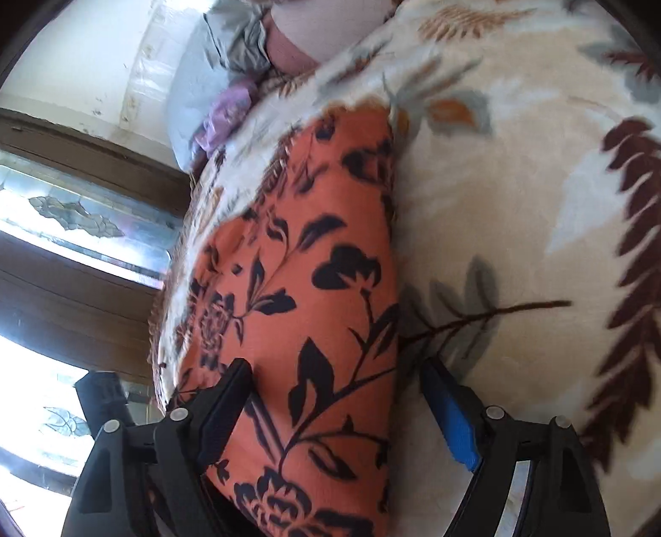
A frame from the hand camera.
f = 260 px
The z-distance from the camera to the spot at pixel x=429, y=461 is 88 mm.
From the viewpoint of this photo, the spot at pixel x=265, y=367 is 110 mm away.
The scene depth at the spot at pixel x=226, y=185 is 493 mm.
Measured in 3D, the distance from the spot at pixel x=429, y=461 to the spot at pixel x=206, y=177 is 803 mm.
Between the spot at pixel x=201, y=123 and the spot at pixel x=308, y=194, the one lying at greater depth is the spot at pixel x=201, y=123.
